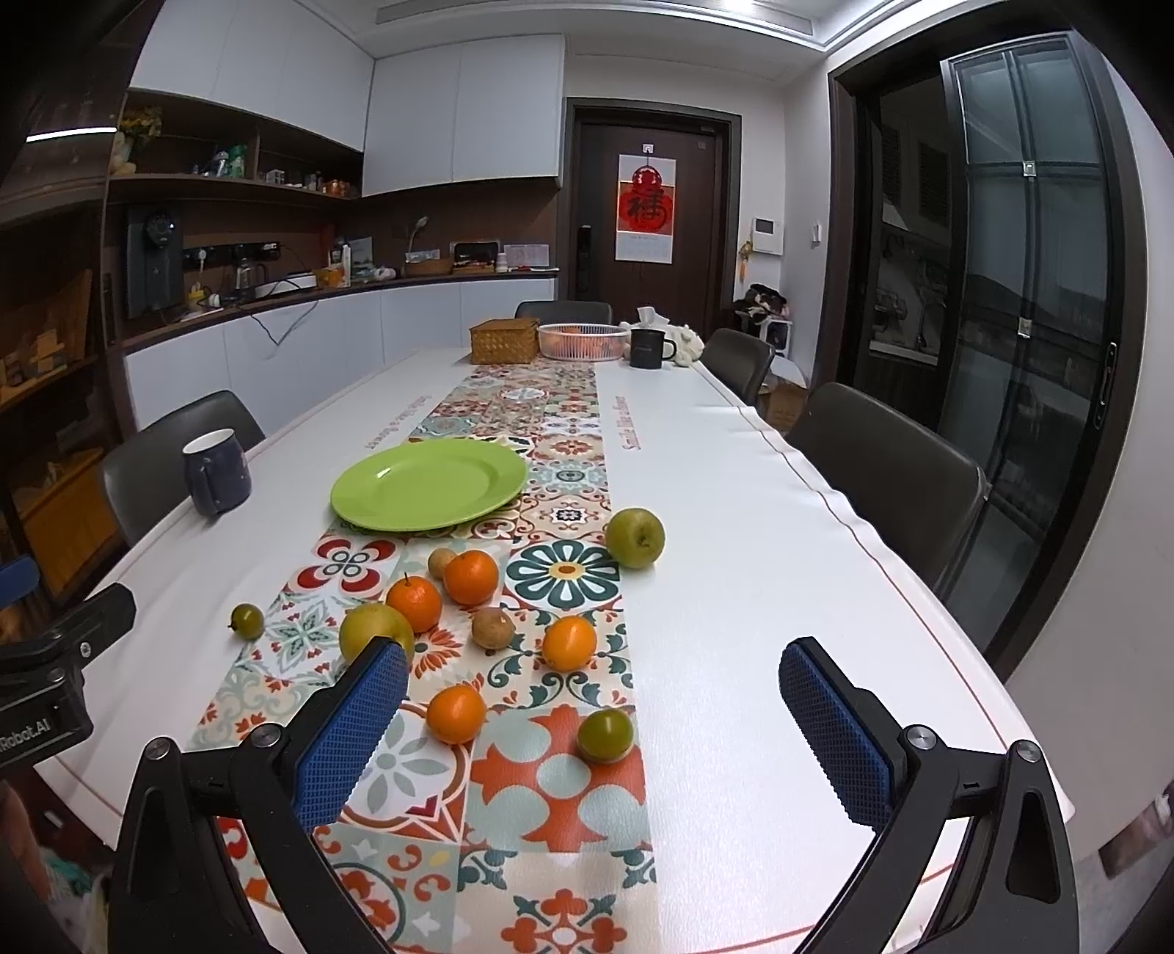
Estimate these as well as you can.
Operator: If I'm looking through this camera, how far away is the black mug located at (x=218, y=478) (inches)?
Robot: 15.7 inches.
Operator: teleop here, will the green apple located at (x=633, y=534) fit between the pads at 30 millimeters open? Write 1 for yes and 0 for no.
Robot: 0
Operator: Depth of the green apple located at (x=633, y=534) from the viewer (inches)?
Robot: 13.9 inches.
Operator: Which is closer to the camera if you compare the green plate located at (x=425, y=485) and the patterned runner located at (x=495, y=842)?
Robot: The patterned runner.
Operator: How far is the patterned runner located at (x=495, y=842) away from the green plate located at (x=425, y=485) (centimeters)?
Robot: 39.1 centimeters.
